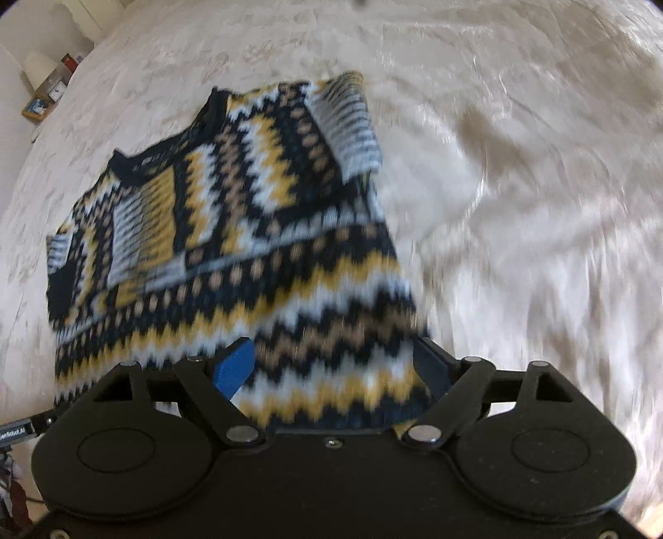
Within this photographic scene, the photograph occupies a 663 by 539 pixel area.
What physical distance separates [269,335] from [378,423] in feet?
0.273

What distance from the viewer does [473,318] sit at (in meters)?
0.163

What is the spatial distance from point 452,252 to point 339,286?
0.072 m

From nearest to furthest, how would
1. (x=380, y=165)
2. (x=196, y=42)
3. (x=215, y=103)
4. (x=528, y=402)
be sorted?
1. (x=528, y=402)
2. (x=380, y=165)
3. (x=215, y=103)
4. (x=196, y=42)

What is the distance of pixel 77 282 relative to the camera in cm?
24.9

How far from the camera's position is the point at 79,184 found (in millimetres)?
312

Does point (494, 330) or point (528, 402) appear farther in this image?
point (494, 330)

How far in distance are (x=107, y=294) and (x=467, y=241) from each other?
0.304m

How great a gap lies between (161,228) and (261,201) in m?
0.101

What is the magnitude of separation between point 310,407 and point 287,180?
0.516ft

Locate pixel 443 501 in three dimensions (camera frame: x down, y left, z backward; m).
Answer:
(0.037, -0.018, -0.038)

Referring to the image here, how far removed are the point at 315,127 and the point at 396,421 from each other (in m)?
0.220

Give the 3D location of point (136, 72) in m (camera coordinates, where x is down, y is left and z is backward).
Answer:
(-0.399, 0.390, -0.407)

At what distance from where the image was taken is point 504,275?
0.545ft

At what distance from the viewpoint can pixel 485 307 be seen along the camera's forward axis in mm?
164

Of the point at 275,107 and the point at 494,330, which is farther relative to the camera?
the point at 275,107

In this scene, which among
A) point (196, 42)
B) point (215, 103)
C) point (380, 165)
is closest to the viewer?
point (380, 165)

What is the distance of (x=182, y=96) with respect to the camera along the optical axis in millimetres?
315

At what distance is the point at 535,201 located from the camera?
0.568 feet

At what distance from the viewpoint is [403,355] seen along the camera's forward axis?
0.162 m

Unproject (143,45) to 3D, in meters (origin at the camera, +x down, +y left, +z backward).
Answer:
(-0.562, 0.467, -0.476)

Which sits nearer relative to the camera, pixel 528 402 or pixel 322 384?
pixel 528 402

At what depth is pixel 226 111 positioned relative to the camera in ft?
0.870
